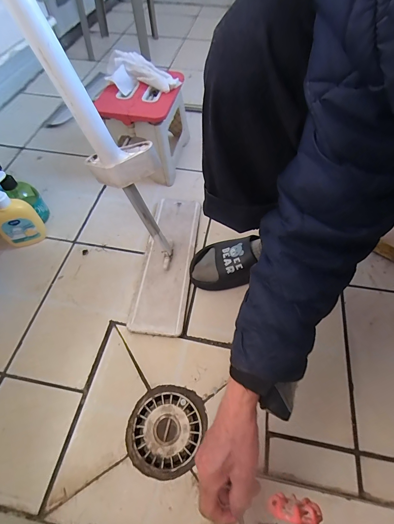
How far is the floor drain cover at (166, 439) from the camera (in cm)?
47.7
